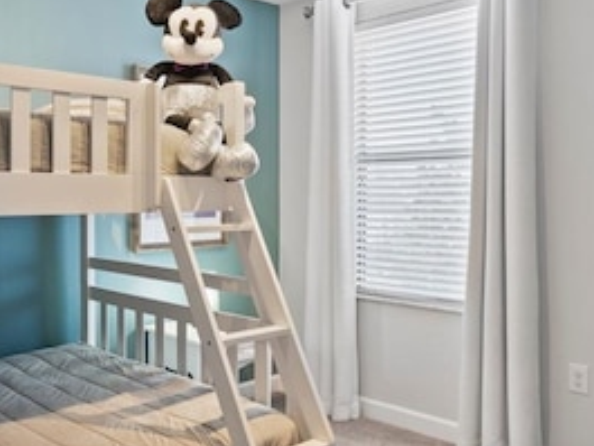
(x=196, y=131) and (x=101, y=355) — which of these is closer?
(x=196, y=131)

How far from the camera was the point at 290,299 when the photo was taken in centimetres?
399

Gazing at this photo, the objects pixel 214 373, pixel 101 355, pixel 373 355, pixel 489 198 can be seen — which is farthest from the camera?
pixel 373 355

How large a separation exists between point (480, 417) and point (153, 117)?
7.21 ft

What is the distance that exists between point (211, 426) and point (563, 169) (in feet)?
6.46

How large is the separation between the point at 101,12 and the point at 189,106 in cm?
114

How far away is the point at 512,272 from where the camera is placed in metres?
3.07

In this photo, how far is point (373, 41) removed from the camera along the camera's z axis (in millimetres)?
3635

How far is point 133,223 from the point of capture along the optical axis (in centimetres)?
314

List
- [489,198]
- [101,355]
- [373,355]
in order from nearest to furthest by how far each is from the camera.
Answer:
1. [101,355]
2. [489,198]
3. [373,355]

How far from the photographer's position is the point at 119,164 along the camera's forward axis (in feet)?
5.95

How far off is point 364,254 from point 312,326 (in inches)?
19.0

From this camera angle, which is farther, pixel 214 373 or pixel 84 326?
pixel 84 326

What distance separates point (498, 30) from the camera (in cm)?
310

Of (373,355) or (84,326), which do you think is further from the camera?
(373,355)

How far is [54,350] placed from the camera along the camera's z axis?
2.63 metres

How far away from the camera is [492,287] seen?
3124 millimetres

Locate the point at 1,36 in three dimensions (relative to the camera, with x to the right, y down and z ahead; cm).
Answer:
(-126, -80, 255)

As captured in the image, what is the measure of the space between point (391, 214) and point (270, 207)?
0.72 m

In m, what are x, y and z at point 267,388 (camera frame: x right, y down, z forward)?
(-0.12, 0.55, 2.25)

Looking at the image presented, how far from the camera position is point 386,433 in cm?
354

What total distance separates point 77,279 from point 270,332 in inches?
50.0

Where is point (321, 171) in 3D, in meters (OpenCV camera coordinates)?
(0.10, -0.29, 3.67)
